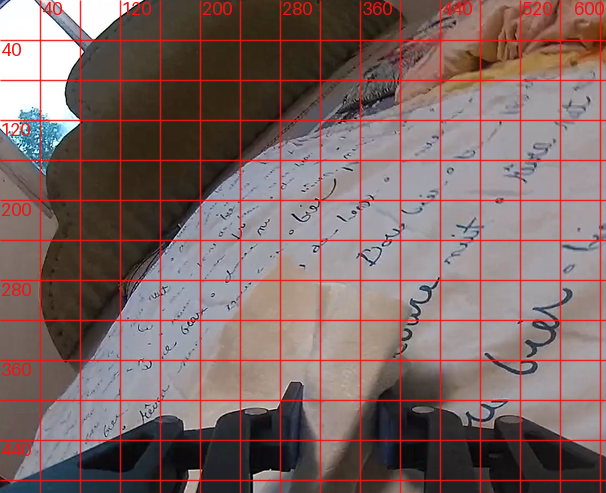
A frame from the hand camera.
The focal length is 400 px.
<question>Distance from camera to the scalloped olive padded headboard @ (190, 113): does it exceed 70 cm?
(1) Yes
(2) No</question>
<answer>(1) Yes</answer>
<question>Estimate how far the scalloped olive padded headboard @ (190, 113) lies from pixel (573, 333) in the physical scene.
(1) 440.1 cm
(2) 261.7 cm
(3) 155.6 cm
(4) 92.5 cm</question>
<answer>(3) 155.6 cm</answer>
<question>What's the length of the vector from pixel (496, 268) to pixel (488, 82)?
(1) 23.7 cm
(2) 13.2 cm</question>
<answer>(1) 23.7 cm</answer>
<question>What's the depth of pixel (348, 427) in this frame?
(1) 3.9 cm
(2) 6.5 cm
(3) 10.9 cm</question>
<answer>(3) 10.9 cm</answer>
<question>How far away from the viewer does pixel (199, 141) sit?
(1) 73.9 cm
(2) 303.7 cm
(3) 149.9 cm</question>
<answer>(3) 149.9 cm</answer>
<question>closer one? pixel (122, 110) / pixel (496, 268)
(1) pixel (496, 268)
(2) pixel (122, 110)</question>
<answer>(1) pixel (496, 268)</answer>
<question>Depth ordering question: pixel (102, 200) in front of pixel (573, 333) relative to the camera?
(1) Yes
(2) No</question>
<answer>(2) No</answer>
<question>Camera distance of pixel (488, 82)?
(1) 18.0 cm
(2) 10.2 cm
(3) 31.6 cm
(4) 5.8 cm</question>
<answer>(3) 31.6 cm</answer>
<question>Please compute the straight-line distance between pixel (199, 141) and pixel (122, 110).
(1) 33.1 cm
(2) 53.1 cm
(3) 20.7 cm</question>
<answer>(1) 33.1 cm</answer>
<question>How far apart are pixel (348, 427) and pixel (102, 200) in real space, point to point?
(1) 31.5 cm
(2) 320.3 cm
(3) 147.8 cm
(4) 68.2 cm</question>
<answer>(3) 147.8 cm</answer>
